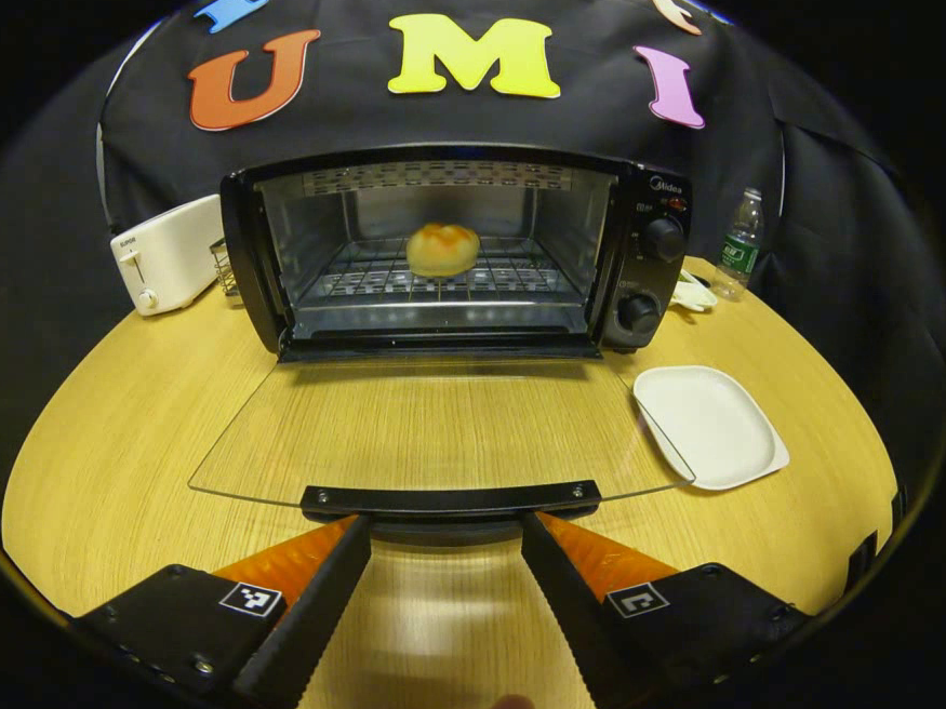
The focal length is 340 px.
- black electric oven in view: yep
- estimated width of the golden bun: 0.063 meters
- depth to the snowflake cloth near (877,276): no snowflake cloth in view
